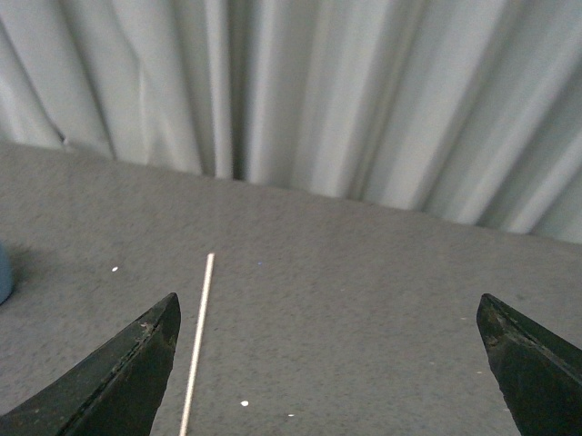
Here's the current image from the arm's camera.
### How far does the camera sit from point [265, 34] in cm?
47.7

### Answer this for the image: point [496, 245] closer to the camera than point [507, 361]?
nope

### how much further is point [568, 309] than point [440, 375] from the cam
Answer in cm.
10.7

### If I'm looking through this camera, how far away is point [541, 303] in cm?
51.3

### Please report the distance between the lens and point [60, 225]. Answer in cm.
49.3

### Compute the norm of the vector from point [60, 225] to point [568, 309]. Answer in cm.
72.4

